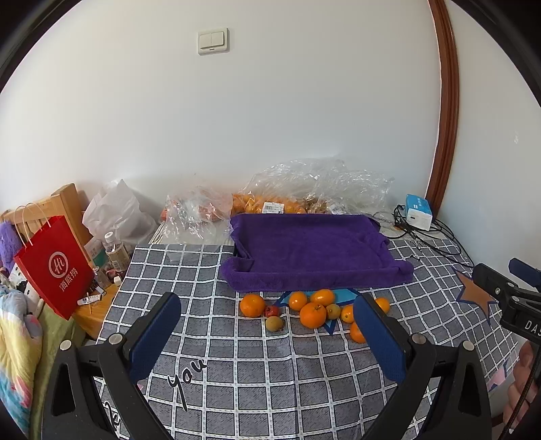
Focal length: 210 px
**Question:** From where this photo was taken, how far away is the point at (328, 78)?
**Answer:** 46.1 cm

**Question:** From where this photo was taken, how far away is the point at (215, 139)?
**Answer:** 56.3 cm

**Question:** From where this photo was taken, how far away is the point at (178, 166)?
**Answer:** 60.0 cm

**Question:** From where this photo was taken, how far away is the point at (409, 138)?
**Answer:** 54.1 cm

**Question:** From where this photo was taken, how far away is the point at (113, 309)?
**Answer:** 29.6 cm

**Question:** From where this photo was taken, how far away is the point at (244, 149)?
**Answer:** 58.2 cm

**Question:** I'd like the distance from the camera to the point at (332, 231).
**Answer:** 50.7 cm

